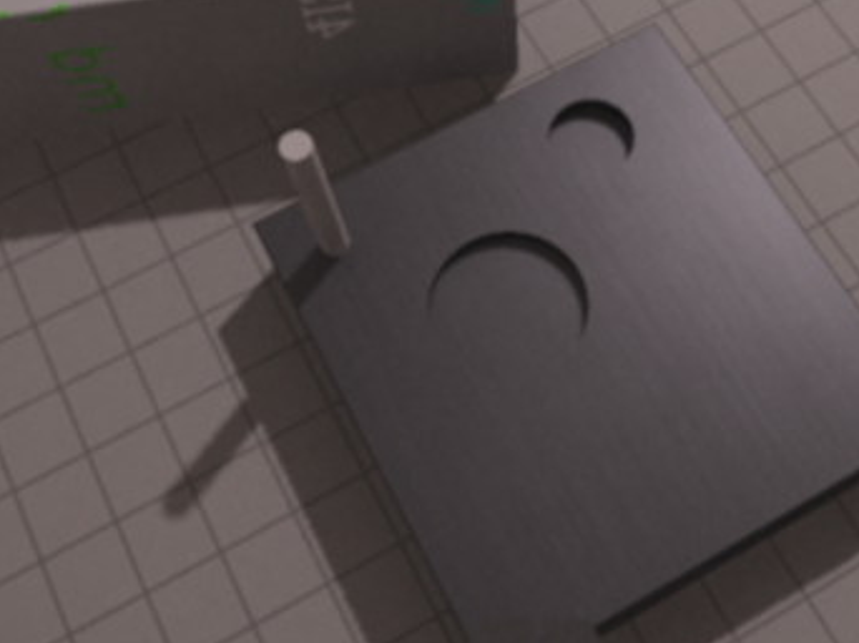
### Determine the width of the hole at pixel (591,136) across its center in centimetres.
1.7

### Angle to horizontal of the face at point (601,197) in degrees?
0

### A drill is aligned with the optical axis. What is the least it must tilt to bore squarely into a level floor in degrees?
20

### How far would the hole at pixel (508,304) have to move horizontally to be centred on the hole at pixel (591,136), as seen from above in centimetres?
3.8

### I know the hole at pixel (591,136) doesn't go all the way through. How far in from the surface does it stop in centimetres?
0.4

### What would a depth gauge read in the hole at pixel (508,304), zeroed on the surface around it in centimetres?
0.3

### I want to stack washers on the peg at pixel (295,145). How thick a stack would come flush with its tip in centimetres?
4.0

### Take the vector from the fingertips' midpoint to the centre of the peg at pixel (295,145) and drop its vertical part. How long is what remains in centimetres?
9.3

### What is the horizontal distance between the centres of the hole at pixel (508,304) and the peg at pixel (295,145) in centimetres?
3.5

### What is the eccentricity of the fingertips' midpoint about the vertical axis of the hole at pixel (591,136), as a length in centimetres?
10.8

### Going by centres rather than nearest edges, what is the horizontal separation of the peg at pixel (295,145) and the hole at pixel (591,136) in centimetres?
5.4

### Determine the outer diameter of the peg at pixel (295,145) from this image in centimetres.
0.5

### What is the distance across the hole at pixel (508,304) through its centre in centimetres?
3.0

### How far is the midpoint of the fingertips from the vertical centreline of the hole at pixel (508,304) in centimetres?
7.3

